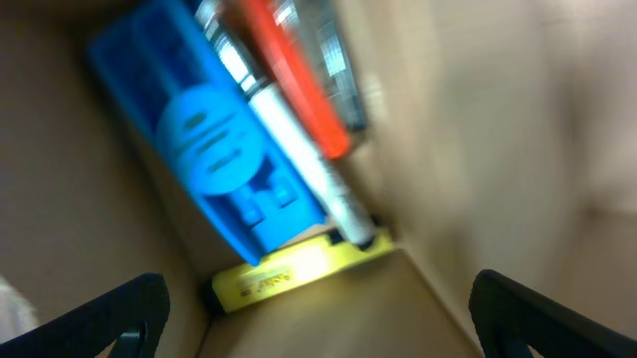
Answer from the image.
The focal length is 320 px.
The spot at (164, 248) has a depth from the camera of 180 mm.
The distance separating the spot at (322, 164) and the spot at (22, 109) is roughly 130 mm.
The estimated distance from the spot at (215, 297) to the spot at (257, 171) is 87 mm.
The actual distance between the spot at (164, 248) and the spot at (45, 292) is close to 70 mm.
